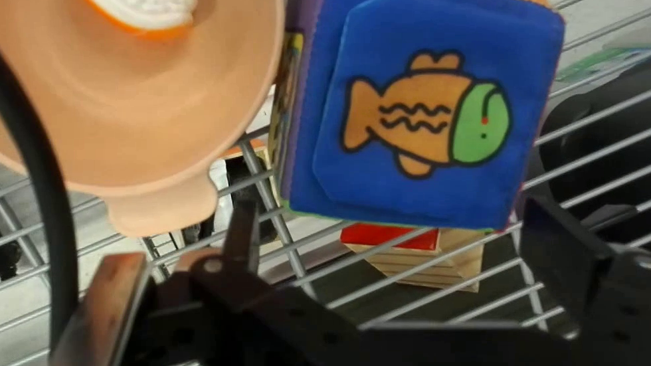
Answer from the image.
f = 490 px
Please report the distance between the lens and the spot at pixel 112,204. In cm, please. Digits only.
17
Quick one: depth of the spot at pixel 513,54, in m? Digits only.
0.15
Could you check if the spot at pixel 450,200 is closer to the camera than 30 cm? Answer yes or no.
Yes.
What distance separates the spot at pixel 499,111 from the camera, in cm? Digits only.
15
